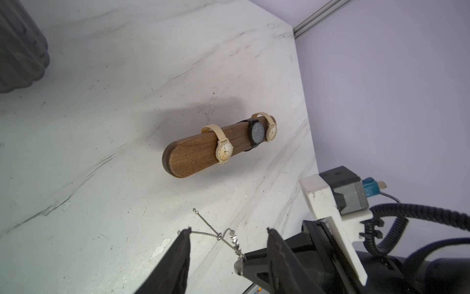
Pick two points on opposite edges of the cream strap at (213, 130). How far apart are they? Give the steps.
True size: about 4.3 cm
Endpoints: (204, 126), (226, 137)
Apparent size = sqrt((226 - 204)^2 + (137 - 126)^2) = 25 px
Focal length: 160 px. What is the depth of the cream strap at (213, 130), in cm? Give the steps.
Distance from the camera = focal length * true size / apparent size = 160 * 4.3 / 25 = 27.5 cm
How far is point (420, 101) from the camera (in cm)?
47.6
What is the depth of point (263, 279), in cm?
17.8
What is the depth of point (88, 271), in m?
0.217
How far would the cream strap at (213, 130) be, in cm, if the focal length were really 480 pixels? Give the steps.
Distance from the camera = focal length * true size / apparent size = 480 * 4.3 / 25 = 82.6 cm
